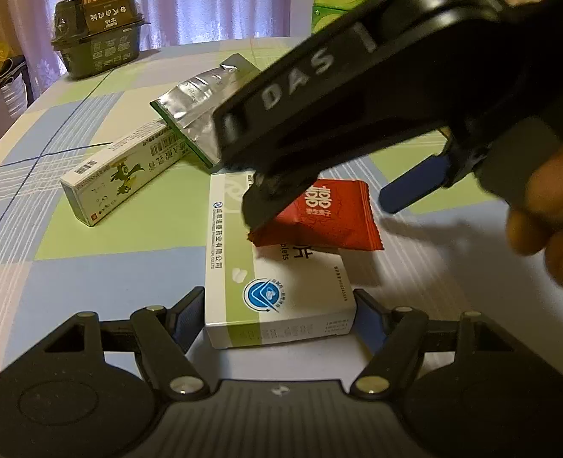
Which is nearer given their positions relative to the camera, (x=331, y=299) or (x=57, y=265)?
(x=331, y=299)

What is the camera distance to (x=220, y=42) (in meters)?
0.620

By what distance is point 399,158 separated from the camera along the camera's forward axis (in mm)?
289

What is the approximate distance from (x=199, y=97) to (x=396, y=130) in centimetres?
22.5

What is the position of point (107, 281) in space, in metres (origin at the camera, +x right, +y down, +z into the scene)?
(-0.112, 0.034, 0.181)

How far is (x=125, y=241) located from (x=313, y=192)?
13.7 centimetres

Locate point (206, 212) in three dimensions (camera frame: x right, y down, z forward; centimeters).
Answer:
(-5.6, -1.2, 22.9)

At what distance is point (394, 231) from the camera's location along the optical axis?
0.217 m

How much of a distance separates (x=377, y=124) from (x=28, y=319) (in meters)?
0.225

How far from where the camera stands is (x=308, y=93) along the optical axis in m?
0.070

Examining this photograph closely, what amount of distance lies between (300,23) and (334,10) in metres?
0.765

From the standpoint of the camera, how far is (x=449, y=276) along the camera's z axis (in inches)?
7.42

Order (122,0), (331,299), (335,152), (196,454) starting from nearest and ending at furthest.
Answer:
1. (196,454)
2. (335,152)
3. (331,299)
4. (122,0)

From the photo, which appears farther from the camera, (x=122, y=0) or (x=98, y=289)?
(x=122, y=0)

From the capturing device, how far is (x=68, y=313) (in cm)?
16.1

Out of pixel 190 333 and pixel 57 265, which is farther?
pixel 57 265

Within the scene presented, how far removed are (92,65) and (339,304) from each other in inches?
24.64

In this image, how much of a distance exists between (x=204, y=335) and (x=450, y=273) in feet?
0.523

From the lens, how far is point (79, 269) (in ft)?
0.609

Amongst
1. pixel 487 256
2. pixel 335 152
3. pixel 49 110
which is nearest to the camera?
pixel 335 152

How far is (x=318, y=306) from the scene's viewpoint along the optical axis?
140 millimetres

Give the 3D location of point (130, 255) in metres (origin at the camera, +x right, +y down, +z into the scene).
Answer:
(-0.102, 0.019, 0.197)

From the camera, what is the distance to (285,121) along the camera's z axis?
74 millimetres
